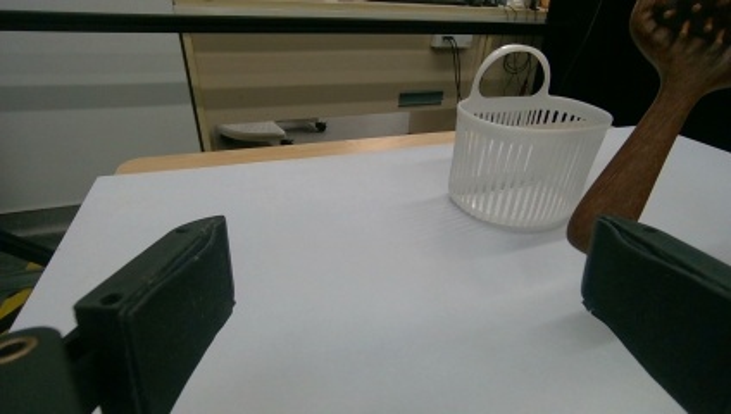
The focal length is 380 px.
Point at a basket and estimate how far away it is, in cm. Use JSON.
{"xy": [528, 137], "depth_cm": 28.7}
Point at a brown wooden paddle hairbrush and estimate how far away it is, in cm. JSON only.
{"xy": [678, 28], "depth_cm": 18.7}
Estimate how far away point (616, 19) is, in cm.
111.4
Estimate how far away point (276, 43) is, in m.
1.30
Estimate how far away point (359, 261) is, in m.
0.28
